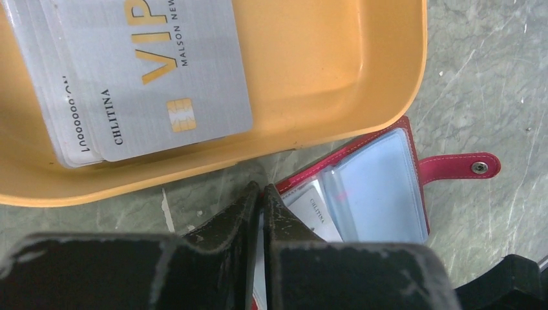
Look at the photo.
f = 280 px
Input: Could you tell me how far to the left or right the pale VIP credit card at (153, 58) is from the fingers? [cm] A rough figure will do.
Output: Close to 3 centimeters left.
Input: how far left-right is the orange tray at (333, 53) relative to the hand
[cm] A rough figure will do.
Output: I'd say 4 centimeters right.
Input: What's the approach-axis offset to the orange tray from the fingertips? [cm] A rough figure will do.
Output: 7 centimeters or so.
